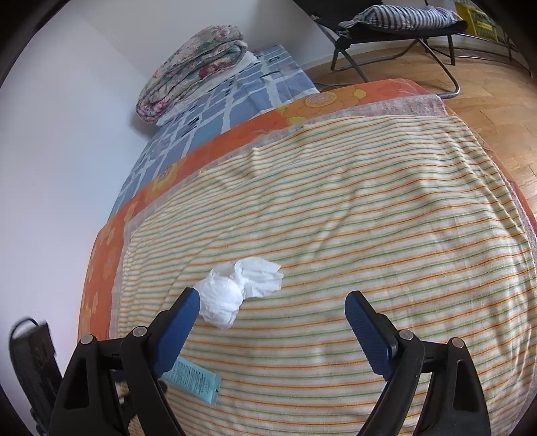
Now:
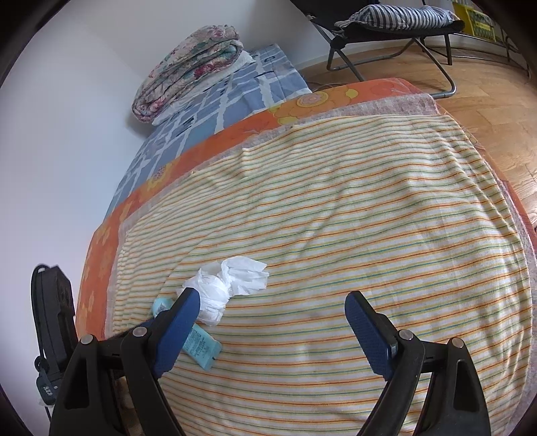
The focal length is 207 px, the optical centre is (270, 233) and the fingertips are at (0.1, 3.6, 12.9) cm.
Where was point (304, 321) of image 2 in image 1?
[320, 323]
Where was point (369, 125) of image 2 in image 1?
[379, 126]
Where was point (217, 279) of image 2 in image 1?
[230, 281]
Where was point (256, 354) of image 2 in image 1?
[271, 357]
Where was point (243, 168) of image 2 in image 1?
[254, 168]
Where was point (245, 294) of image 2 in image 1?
[259, 296]
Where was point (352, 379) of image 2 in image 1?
[368, 380]
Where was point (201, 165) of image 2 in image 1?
[209, 165]
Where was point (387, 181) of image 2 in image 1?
[400, 182]
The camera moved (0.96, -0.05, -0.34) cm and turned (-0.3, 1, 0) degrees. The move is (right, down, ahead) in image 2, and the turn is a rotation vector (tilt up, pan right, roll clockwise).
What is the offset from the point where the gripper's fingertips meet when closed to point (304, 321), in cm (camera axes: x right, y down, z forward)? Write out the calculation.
In image 1: (320, 323)
Lens distortion: too large to triangulate
Depth: about 15.2 cm
Right of the camera: about 2.7 cm
Down from the camera: about 7.0 cm
From the fingertips = (right, down, depth) - fingertips = (2.7, 7.0, 15.2) - (0.1, 3.6, 12.9) = (2.6, 3.4, 2.3) cm
Is that point where the fingertips would close? no
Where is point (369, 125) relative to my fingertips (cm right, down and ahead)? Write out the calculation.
In image 1: (379, 126)
Lens distortion: too large to triangulate
Depth: about 20.9 cm
Right of the camera: about 12.2 cm
Down from the camera: about -13.3 cm
From the fingertips = (right, down, depth) - fingertips = (12.2, -13.3, 20.9) - (0.1, 3.6, 12.9) = (12.1, -16.9, 8.0) cm
Is that point where the fingertips would close? no
